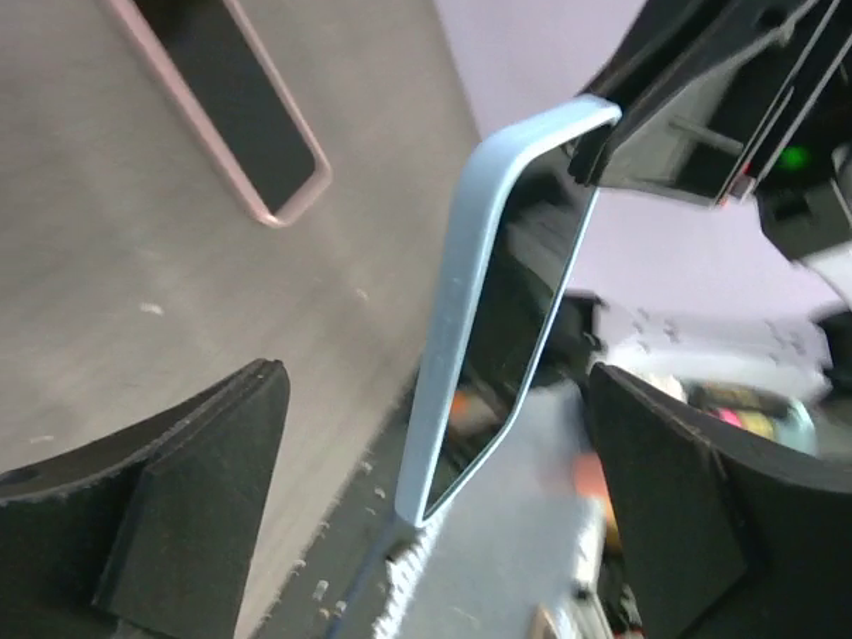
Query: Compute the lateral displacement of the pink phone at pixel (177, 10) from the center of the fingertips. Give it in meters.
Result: 0.157 meters left
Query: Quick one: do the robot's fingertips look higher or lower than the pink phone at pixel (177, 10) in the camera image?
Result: lower
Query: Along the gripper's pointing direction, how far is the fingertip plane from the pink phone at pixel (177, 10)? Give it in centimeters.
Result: ~26.2 centimeters
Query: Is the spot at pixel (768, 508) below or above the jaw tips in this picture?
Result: below
